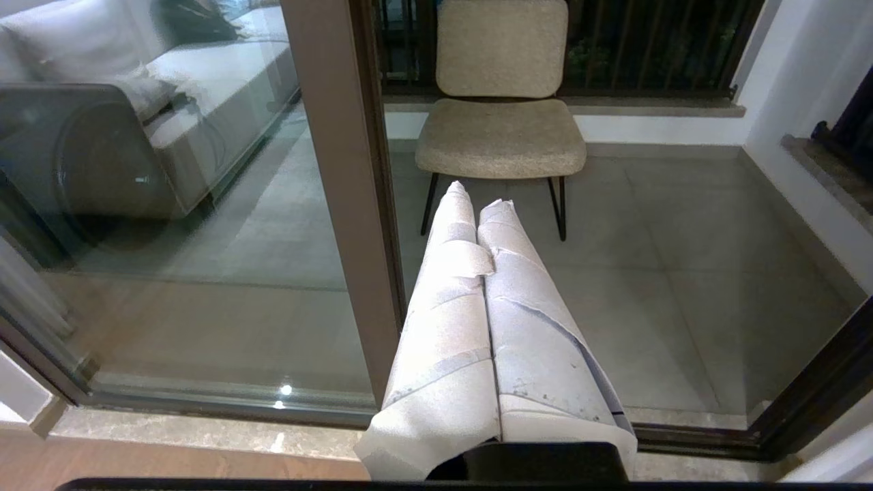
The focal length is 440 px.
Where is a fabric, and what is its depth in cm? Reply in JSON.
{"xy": [492, 140], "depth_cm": 158.5}
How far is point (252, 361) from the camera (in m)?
1.04
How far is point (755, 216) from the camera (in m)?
1.76
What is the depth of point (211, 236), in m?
0.78
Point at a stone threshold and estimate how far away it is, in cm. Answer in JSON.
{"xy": [586, 106], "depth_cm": 199.2}
